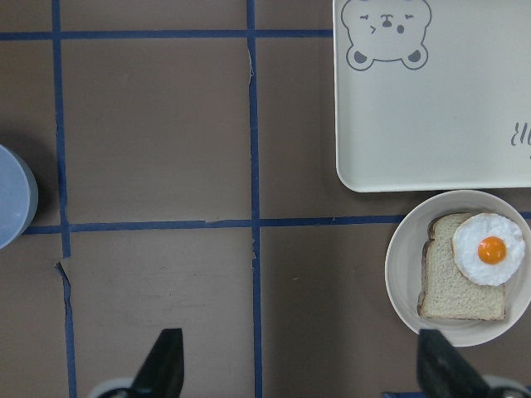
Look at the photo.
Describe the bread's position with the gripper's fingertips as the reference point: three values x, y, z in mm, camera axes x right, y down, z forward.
(217, 64, 326)
